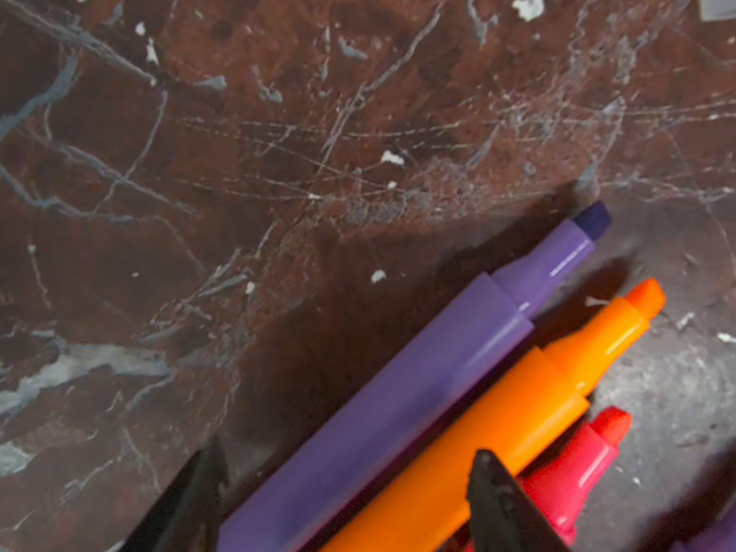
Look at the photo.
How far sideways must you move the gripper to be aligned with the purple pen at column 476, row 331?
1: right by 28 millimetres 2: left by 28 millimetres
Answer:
1
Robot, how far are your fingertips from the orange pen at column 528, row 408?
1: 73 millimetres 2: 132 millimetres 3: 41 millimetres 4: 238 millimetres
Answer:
3
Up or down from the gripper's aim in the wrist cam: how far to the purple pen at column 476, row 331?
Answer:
Up by 19 millimetres
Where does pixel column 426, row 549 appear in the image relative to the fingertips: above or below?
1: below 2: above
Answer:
1
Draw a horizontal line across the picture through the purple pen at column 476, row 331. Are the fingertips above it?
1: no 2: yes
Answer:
1
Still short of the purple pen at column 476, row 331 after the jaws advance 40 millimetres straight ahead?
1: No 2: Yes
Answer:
1
